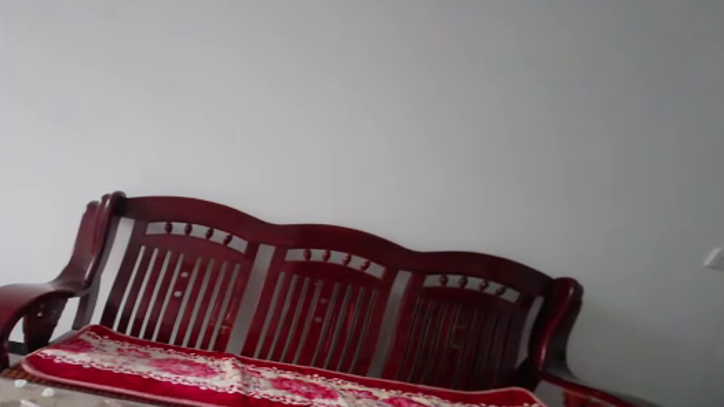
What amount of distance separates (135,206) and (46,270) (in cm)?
42.4

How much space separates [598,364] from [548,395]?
237mm

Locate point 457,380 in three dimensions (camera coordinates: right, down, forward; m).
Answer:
(0.359, 0.829, 1.548)

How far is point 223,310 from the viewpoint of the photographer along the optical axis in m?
1.34

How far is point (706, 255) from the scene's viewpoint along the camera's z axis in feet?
6.29

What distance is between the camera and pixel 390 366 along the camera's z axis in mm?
1468

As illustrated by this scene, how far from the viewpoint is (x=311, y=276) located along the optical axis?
149.2cm

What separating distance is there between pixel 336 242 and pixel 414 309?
42.8 cm

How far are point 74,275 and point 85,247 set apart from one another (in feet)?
0.43

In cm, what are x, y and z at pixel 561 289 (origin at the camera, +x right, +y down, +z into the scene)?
(67.2, 40.7, 168.9)

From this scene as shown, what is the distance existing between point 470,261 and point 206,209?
38.09 inches

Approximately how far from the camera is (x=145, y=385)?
815mm

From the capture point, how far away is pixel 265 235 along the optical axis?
1472 mm

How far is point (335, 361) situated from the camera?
55.73 inches

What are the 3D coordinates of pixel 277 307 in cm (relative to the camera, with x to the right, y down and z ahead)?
(-27.0, 45.0, 140.8)

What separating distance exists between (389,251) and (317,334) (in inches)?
18.40

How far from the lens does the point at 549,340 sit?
166.1 cm

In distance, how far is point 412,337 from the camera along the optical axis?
60.89 inches
